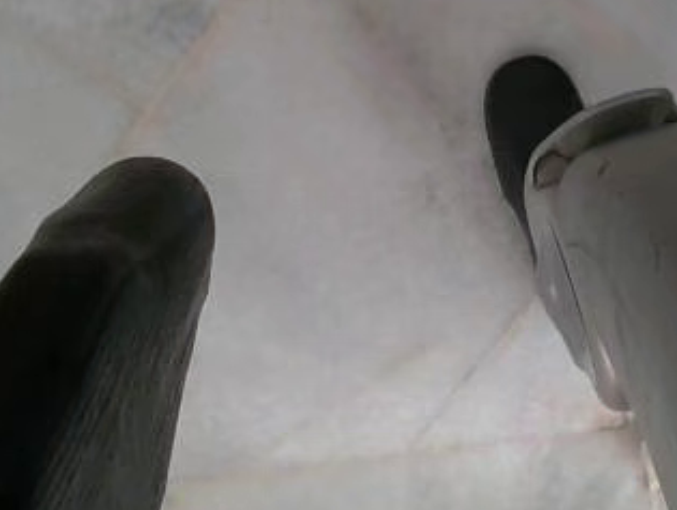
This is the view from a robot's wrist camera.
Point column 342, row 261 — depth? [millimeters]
612 millimeters

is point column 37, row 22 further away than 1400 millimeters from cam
no

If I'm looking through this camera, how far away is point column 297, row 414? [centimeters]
64 centimeters

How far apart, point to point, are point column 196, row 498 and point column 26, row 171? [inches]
10 inches

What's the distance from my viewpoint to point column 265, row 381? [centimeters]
64 centimeters

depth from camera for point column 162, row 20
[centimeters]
59 centimeters

